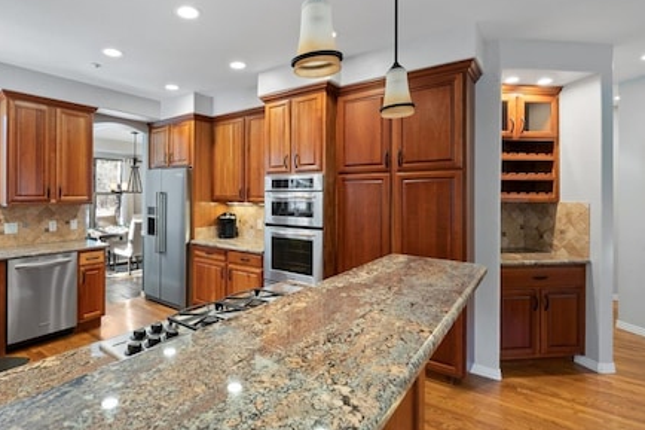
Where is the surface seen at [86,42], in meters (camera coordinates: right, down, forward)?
(-1.98, -1.45, 2.75)

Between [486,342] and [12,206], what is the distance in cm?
461

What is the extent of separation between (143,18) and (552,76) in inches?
135

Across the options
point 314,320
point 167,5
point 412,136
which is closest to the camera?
point 314,320

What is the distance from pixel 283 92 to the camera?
3.52 metres

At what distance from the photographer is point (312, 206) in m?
3.36

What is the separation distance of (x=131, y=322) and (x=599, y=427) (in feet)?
13.5

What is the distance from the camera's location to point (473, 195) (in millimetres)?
3151

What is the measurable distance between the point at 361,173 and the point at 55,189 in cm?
314

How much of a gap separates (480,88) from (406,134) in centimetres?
74

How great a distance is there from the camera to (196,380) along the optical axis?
0.73 metres

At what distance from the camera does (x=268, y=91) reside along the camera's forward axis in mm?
3668

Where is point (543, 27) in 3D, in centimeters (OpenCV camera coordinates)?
(166, -145, 299)

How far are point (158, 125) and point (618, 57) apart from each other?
503 centimetres

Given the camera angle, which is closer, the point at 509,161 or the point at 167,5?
the point at 167,5

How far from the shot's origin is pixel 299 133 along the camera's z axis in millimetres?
3468

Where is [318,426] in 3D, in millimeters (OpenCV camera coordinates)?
(-13, 340, 611)

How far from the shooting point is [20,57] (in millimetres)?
2965

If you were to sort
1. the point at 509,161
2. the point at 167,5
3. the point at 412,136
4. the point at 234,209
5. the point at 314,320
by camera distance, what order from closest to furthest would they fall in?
the point at 314,320 < the point at 167,5 < the point at 412,136 < the point at 509,161 < the point at 234,209

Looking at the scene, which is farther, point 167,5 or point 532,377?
point 532,377

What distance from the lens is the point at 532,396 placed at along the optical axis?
2.96 meters

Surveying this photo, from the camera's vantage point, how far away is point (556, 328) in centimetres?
351
